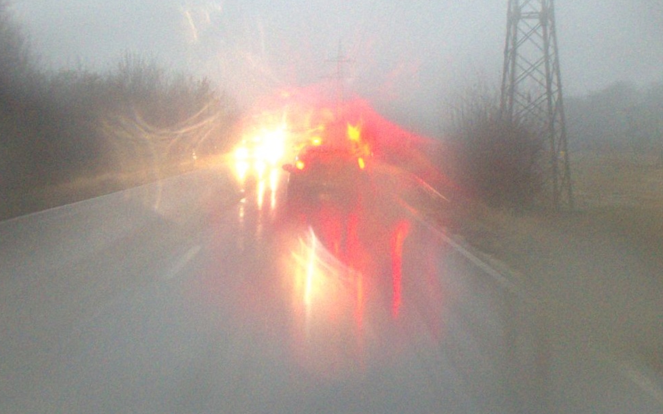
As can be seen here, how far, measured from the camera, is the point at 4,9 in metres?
35.6

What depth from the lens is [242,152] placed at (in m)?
74.0

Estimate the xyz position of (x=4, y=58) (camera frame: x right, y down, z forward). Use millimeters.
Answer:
(-10384, -4495, 34756)

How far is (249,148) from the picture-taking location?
74.0 m

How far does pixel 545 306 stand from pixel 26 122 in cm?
3010

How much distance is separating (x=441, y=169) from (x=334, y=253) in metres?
8.37

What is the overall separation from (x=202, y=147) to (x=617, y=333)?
5028 cm

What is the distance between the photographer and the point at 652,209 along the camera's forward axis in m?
8.65

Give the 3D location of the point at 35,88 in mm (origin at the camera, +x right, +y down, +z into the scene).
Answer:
(-10163, -3905, 37581)

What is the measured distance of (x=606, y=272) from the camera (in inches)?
528

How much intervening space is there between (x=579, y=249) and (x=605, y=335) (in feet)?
18.3

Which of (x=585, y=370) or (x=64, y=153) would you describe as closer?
(x=585, y=370)

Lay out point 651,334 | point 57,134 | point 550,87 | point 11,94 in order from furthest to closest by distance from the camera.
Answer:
1. point 57,134
2. point 11,94
3. point 550,87
4. point 651,334

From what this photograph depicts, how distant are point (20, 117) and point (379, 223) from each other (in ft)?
70.6

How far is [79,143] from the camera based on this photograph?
45.9 m

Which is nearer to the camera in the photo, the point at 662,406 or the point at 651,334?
the point at 662,406

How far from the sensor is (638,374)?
764cm

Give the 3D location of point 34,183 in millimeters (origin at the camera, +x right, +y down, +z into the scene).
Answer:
(-10289, -778, 38154)

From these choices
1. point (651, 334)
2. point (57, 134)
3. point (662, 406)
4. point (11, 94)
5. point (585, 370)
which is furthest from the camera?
point (57, 134)

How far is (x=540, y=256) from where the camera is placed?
547 inches

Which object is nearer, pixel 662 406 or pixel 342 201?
pixel 662 406

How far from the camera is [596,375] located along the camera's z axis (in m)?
7.18

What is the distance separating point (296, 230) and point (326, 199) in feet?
2.53
